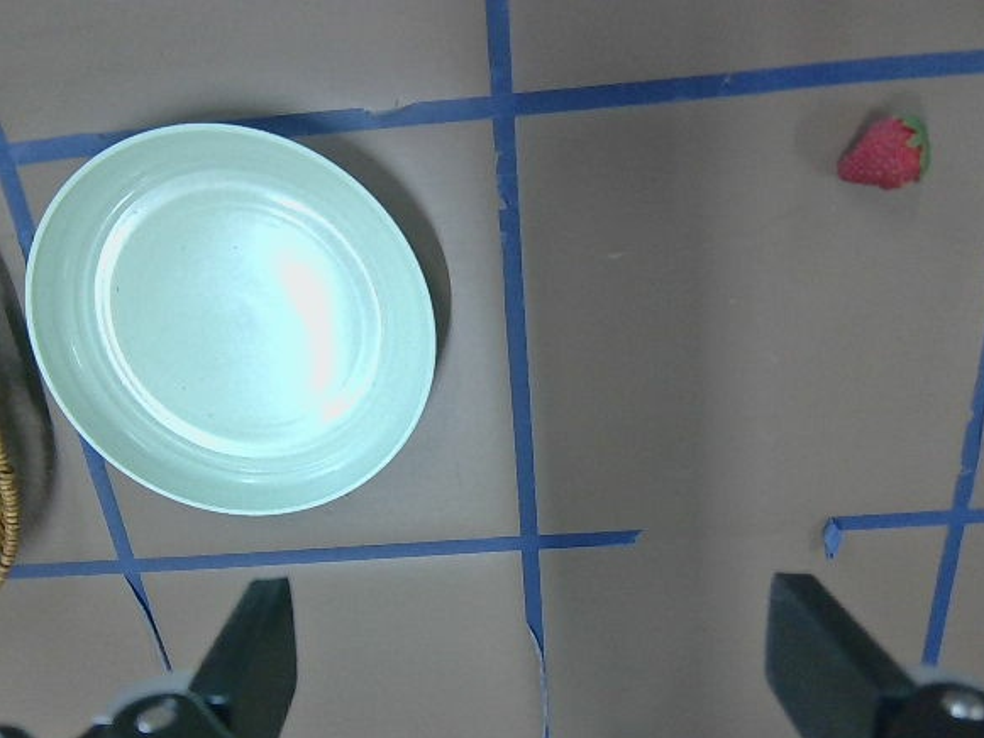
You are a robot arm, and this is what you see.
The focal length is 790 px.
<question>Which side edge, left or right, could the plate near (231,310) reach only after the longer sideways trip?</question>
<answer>right</answer>
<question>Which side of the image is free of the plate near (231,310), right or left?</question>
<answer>right</answer>
